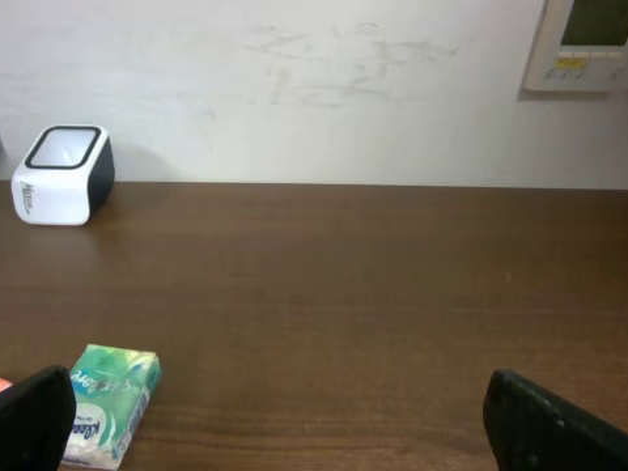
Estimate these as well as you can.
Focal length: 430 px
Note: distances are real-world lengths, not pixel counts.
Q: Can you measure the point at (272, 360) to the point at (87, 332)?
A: 6.2 inches
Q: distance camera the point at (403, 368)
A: 13.0 inches
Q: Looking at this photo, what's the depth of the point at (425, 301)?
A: 16.0 inches
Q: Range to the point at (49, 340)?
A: 12.8 inches
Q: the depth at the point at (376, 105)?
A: 23.3 inches
